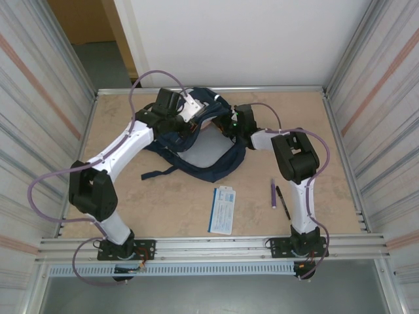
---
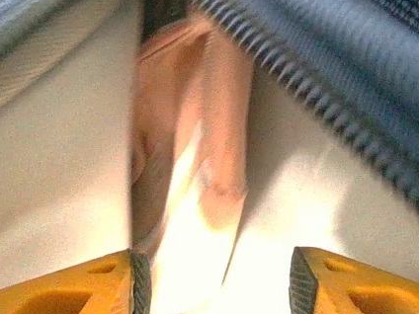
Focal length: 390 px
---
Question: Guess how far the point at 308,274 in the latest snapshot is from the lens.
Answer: 8 centimetres

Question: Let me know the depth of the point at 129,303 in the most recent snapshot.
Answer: 8 centimetres

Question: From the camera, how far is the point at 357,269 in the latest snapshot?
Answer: 8 centimetres

